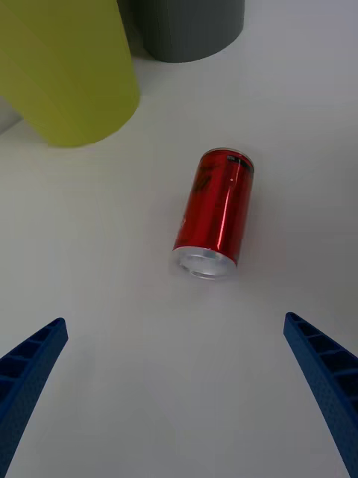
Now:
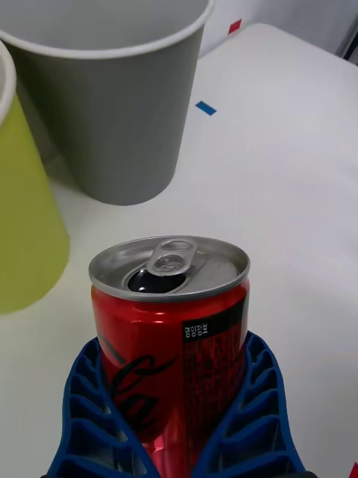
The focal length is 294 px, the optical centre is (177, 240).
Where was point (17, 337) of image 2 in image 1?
[93, 157]
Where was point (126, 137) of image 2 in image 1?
out of view
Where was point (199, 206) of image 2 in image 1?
[268, 48]
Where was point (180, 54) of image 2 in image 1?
out of view
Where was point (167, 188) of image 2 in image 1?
[234, 41]
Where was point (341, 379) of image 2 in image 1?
out of view
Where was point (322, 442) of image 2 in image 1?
out of view
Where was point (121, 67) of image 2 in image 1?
out of view
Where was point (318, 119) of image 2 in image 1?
out of view
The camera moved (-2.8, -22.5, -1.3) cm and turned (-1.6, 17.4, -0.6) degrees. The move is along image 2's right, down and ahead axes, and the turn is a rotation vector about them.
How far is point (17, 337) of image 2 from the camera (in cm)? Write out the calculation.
In image 1: (93, 157)
Lens distortion: small
With the camera's turn undone = (93, 157) rotated by (1.6, -17.4, 0.6) degrees = (-17, 133)
Disparity in y = 133 − 337 = -204 px
Pixels from centre = 133 − 240 = -107 px
Depth = (focal length × move down − pixels from centre × move ahead) / disparity = (294 × (-22.5) − (-107) × (-1.3)) / (-204) = (-6615 − 139.1) / (-204) = -6754.1 / (-204) = 33.1 cm
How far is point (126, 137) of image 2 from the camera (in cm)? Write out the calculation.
In image 1: out of view, so can't triangulate
Depth ≈ 31.1 cm
